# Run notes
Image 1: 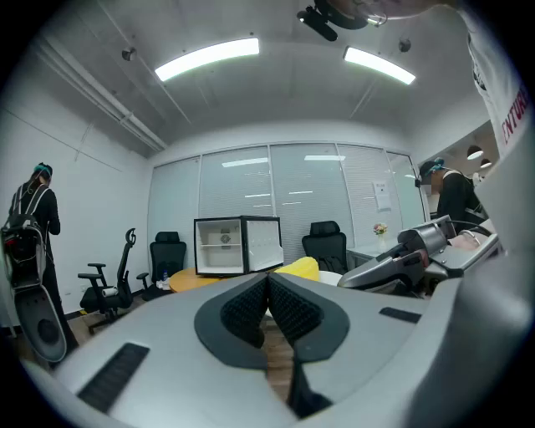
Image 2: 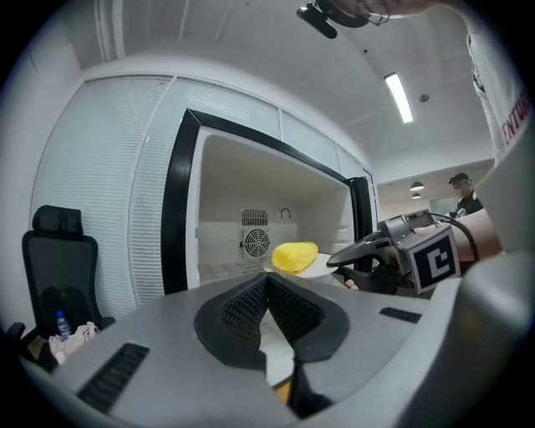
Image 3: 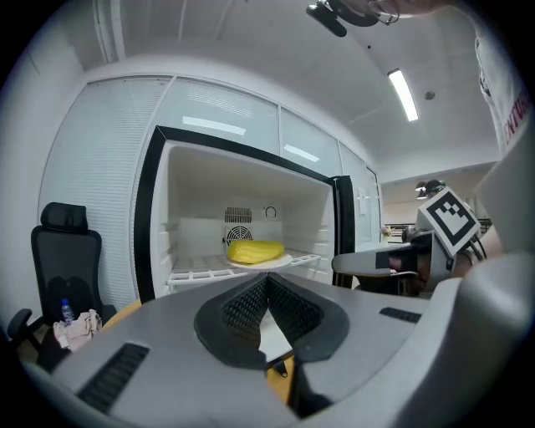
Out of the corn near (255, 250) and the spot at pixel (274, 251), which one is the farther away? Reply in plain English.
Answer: The spot at pixel (274, 251) is the more distant one.
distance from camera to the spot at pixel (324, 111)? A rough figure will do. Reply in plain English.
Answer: About 1.6 metres from the camera.
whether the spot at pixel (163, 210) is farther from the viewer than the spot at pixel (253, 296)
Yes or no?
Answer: yes
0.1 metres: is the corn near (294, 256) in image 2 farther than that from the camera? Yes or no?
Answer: yes
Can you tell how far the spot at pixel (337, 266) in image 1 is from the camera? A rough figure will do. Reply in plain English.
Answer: 1.1 metres or so.
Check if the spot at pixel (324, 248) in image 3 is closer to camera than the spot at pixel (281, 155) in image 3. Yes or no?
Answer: yes
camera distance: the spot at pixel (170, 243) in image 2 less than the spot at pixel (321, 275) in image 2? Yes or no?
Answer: yes
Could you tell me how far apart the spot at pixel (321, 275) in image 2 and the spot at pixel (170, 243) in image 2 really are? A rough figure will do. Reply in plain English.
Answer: My estimate is 0.2 metres.
